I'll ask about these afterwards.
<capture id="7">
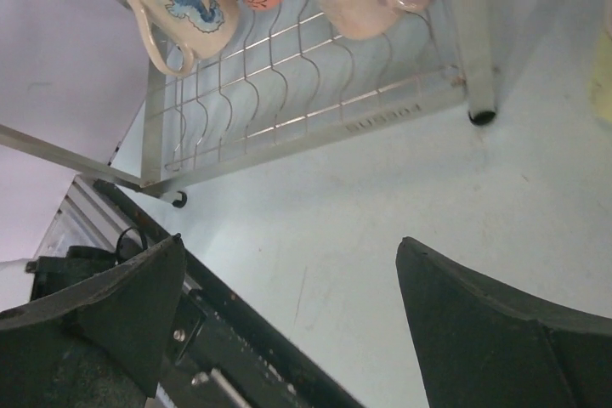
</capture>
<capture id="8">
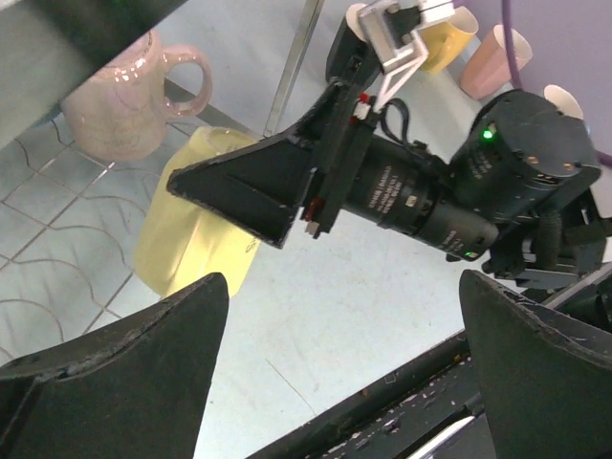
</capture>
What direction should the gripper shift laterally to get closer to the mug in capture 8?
left

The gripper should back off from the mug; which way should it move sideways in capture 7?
right

